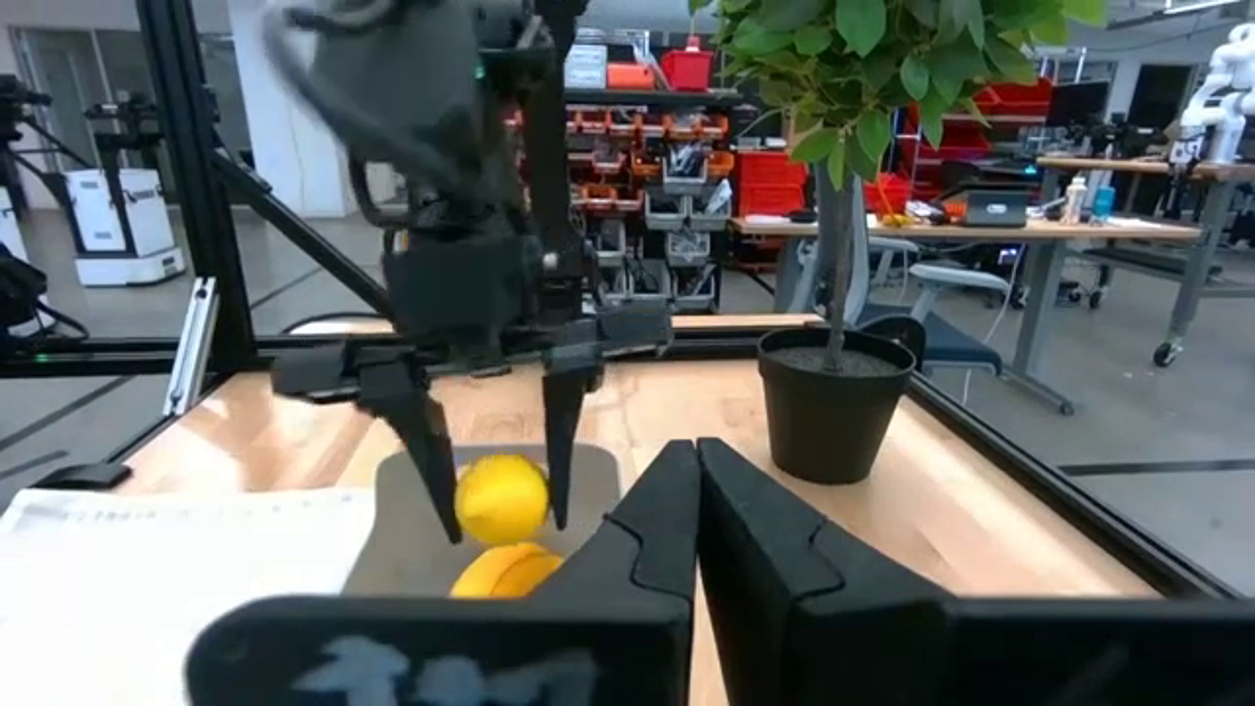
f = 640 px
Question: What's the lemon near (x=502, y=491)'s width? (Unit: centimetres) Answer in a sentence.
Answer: The lemon near (x=502, y=491) has a width of 4.1 centimetres.

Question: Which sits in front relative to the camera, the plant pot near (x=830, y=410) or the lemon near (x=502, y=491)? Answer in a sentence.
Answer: Comparing the plant pot near (x=830, y=410) with the lemon near (x=502, y=491), the nearer to the camera is the lemon.

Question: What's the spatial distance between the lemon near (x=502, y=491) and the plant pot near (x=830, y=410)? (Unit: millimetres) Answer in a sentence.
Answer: The segment joining the lemon near (x=502, y=491) and the plant pot near (x=830, y=410) has a length of 273 millimetres.

